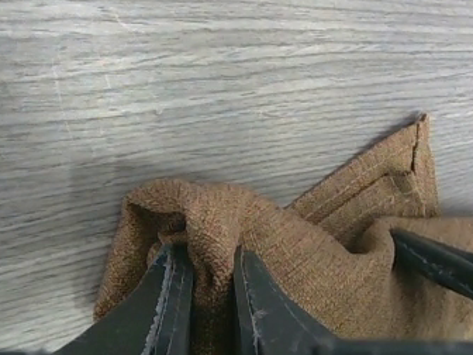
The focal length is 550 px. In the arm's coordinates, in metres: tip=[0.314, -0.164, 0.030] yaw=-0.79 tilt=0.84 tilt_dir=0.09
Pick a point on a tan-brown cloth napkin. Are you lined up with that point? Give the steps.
Tan-brown cloth napkin: at (325, 247)
Spot straight below the gripper: (173, 238)
Error right in the image: about 0.043 m
Error up in the image: about -0.006 m
Image right, in the arm's axes = (cos(yaw), sin(yaw)) = (cos(-0.79), sin(-0.79)) = (0.704, -0.710)
Image up, in the arm's axes = (-sin(yaw), cos(yaw)) = (0.710, 0.704)
Move = error right * image right + error up * image up = 0.043 * (0.704, -0.710) + (-0.006) * (0.710, 0.704) = (0.026, -0.035) m
New position = tip + move = (0.314, -0.164) + (0.026, -0.035) = (0.340, -0.199) m
Distance to move = sqrt(0.026^2 + (-0.035)^2) = 0.044 m
Lined up (within 0.02 m)? 0.044 >= 0.02, so no
